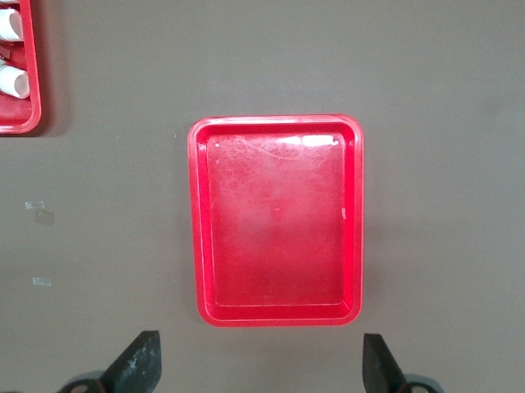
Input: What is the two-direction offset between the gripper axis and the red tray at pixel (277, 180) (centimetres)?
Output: Go 0.3 cm to the left and 7.0 cm up.
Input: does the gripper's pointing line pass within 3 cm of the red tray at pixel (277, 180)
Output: No.
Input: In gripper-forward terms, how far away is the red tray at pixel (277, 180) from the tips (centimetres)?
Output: 40.4 cm ahead.
